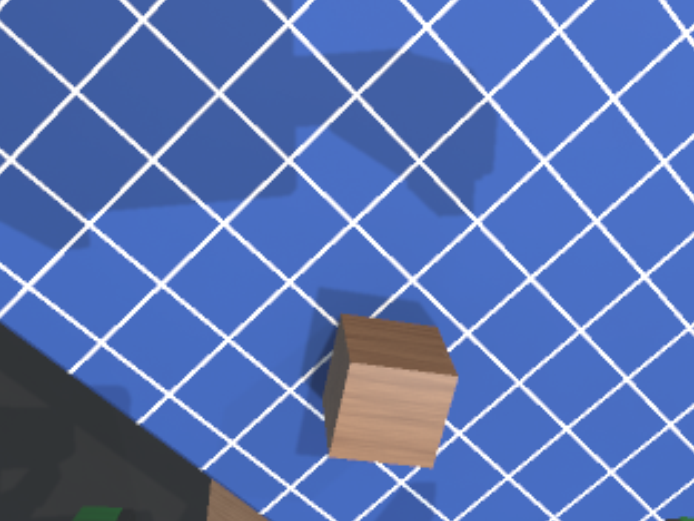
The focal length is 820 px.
Prompt: I'd like to know how much farther the point at x=70, y=510 is than the cube at x=388, y=392 from where the camera is.
Response: 0.331 meters

Prompt: Measure how far the point at x=70, y=510 and the cube at x=388, y=392 are from each other.
Response: 0.404 meters

Prompt: distance the point at x=52, y=306 and the point at x=96, y=482
Response: 0.398 meters

Prompt: How much is the distance from the point at x=179, y=217 to the point at x=650, y=288?
Response: 0.137 meters

Prompt: The point at x=52, y=306 — depth?
Response: 0.224 meters

Prompt: For the point at x=96, y=482 and the point at x=650, y=288, whose distance to the camera is larger?
Response: the point at x=96, y=482

Prompt: i need the depth for the point at x=179, y=217
Response: 0.218 meters

